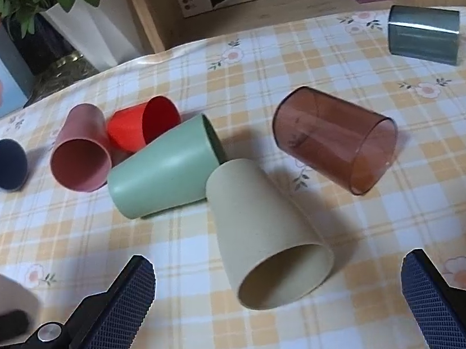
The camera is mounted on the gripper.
Prompt: Down or up: in the picture, where is the beige cup at [279, 241] compared with the green cup at [166, 175]?
Response: Down

Prompt: Depth check: is the pink cup at [82, 154] closer to or farther from the camera than the beige cup at [279, 241] is? Answer closer or farther.
Response: Farther

Prompt: Is the pink cup at [82, 154] to the right of the green cup at [166, 175] or to the left of it, in the image?
Response: Left

